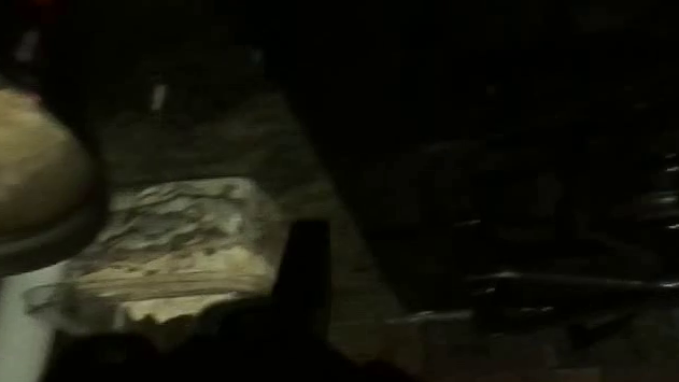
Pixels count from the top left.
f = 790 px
**Question:** Can you estimate how far the surface at (204,211) is from the surface at (534,328)? Don't use digits.
**Answer:** twenty centimetres

**Question:** Distance from the surface at (351,321) to the surface at (474,380)? Don't use digits.
**Answer:** eleven centimetres

**Question:** is the camera less than 14 centimetres away from the surface at (595,143)
(yes/no)
**Answer:** no

